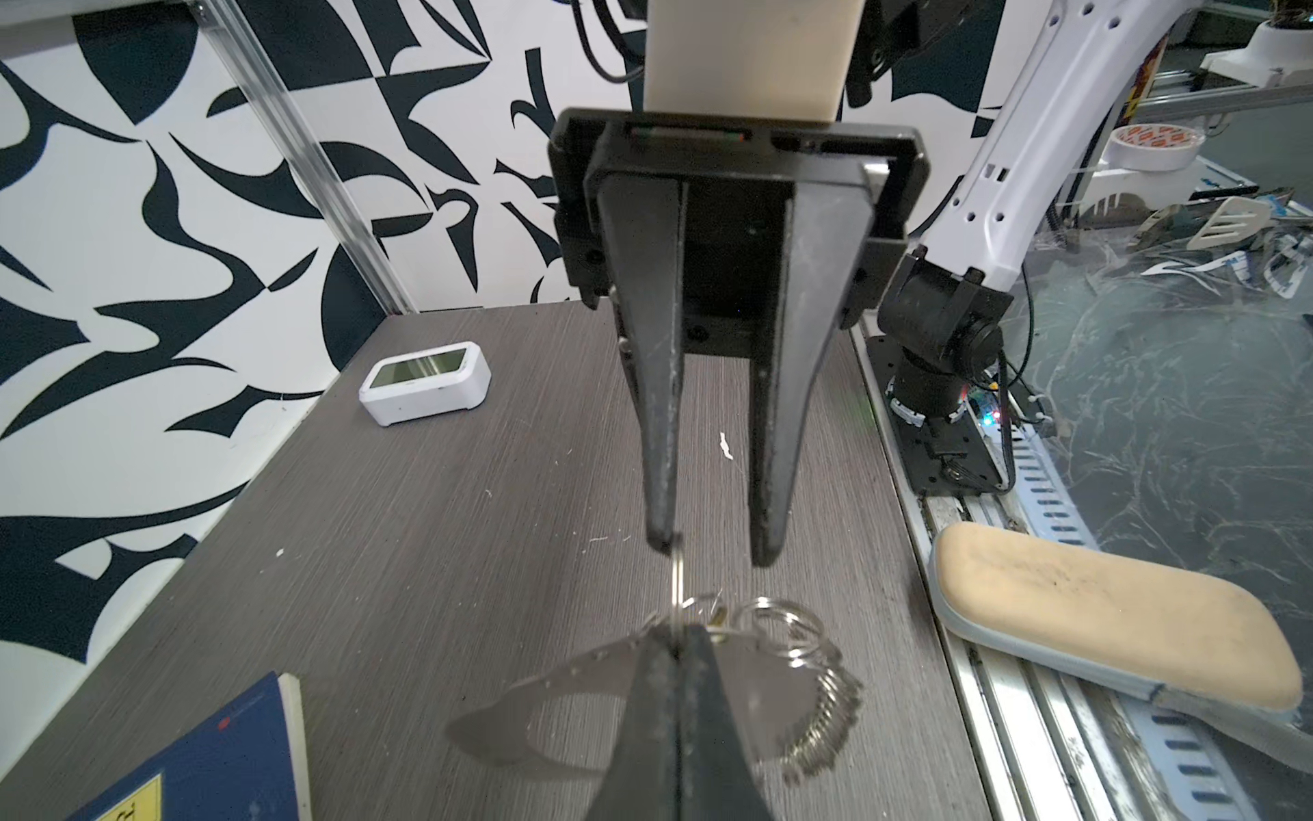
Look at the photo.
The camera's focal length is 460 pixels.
> Using the camera axes x forward, y right, z down, what are the x, y, z coordinates of the small white clock in centimetres?
(54.0, -28.1, -1.3)
> Give the 3D coordinates of the blue book relative to the camera origin, in centimetres, with the axis convention x forward, y right, z down.
(31.6, -30.5, 24.4)
